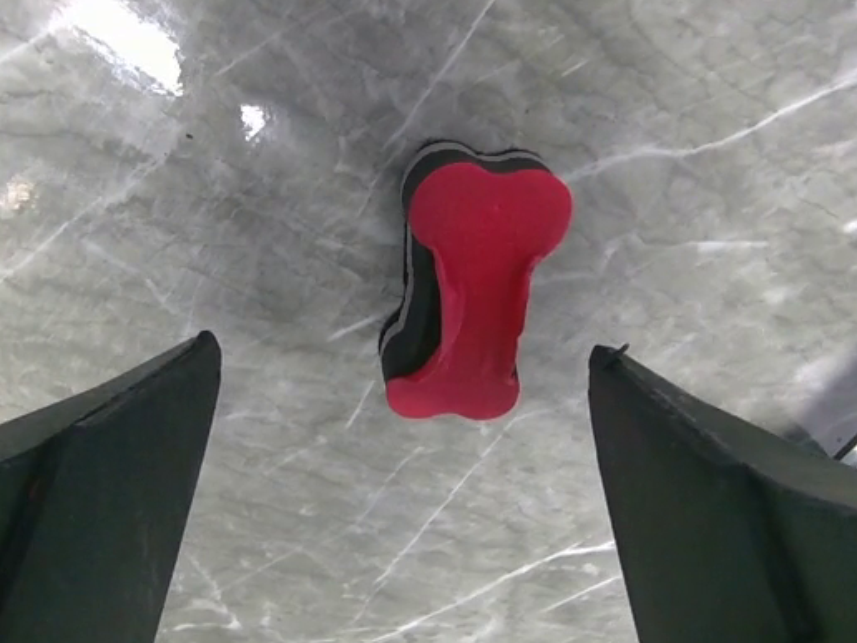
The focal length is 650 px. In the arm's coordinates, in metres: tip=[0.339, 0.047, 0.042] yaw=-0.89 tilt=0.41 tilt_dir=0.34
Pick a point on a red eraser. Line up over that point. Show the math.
Red eraser: at (474, 284)
Spot straight below the gripper: (392, 296)
Gap right in the image ≈ 0.019 m
Gap up in the image ≈ 0.012 m
Image right, in the arm's axes = (cos(yaw), sin(yaw)) = (cos(-0.89), sin(-0.89)) = (0.629, -0.777)
Image up, in the arm's axes = (-sin(yaw), cos(yaw)) = (0.777, 0.629)
Move = gap right * image right + gap up * image up = 0.019 * (0.629, -0.777) + 0.012 * (0.777, 0.629) = (0.021, -0.007) m
Target = tip + move = (0.339, 0.047) + (0.021, -0.007) = (0.360, 0.040) m
Length of the move = sqrt(0.021^2 + (-0.007)^2) = 0.022 m
Lined up to begin with (within 0.02 m)? 0.022 >= 0.02, so no
